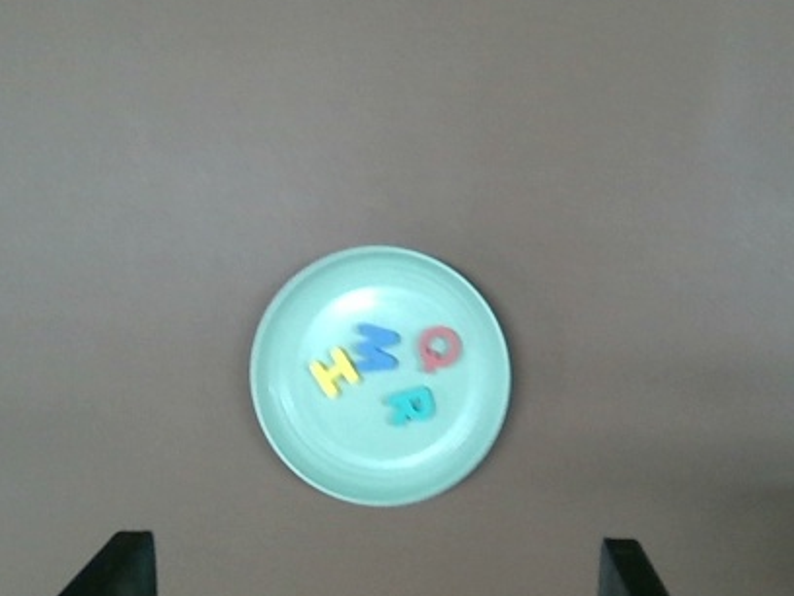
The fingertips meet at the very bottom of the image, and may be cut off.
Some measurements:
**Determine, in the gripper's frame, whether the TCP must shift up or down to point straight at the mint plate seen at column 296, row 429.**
Down.

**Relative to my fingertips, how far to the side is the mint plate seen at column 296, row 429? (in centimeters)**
9.3 cm to the left.

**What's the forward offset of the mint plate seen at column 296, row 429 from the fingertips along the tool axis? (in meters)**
Approx. 0.428 m.

